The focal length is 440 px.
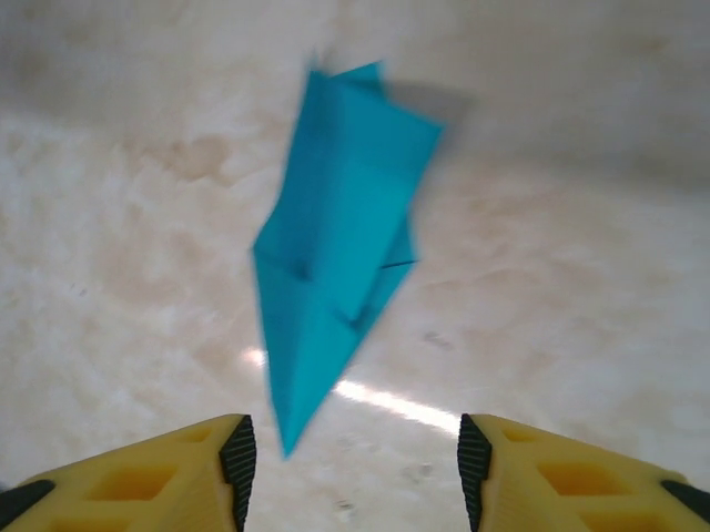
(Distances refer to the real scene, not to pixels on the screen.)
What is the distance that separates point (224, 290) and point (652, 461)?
0.228 metres

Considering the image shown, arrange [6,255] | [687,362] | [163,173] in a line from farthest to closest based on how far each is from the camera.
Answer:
[6,255], [163,173], [687,362]

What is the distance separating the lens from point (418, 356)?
0.723ft

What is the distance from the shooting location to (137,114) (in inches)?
10.05

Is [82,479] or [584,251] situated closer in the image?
[82,479]

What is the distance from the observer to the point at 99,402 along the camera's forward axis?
0.966ft

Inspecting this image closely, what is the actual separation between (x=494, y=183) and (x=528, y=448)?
0.487 ft

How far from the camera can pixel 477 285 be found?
0.207 m

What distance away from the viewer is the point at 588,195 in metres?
0.188

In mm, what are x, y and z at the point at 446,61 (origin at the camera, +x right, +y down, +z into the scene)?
(42, -96, 199)

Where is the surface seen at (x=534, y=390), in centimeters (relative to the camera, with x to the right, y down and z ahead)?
(8.4, 5.7, 20.5)

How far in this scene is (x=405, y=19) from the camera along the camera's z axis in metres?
0.202

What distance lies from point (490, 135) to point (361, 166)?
0.201 ft

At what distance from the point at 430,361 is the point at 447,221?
2.77 inches

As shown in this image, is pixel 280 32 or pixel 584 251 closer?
pixel 584 251

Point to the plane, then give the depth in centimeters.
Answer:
[333, 277], 22.4 centimeters

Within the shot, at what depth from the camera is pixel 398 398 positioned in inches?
8.92

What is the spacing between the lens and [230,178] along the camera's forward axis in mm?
241
